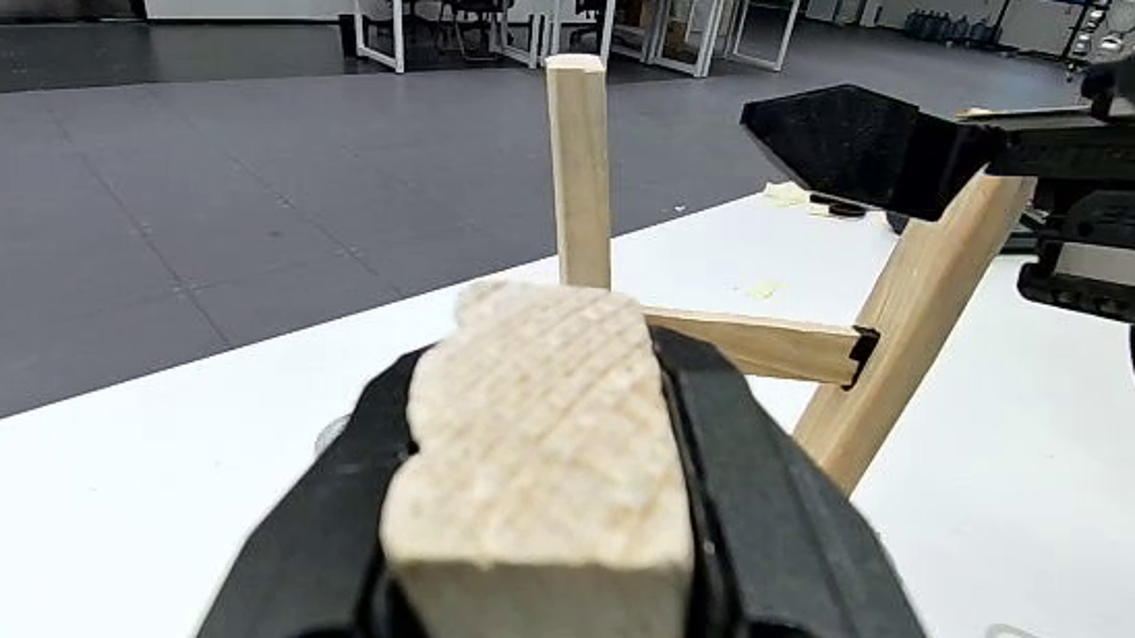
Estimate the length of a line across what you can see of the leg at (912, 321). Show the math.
Physical size ~ 2.8 cm
Edge pixels: (870, 296), (945, 341)
Apparent size = sqrt((945 - 870)**2 + (341 - 296)**2) = 87 px
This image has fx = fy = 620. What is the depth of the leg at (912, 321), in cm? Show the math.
Distance from the camera = focal length * physical size / apparent size = 620 * 2.8 / 87 = 20.0 cm
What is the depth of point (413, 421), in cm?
6.6
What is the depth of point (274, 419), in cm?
38.3
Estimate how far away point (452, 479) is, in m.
0.061
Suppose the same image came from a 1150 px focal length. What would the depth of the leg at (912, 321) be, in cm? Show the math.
Distance from the camera = focal length * physical size / apparent size = 1150 * 2.8 / 87 = 37.0 cm
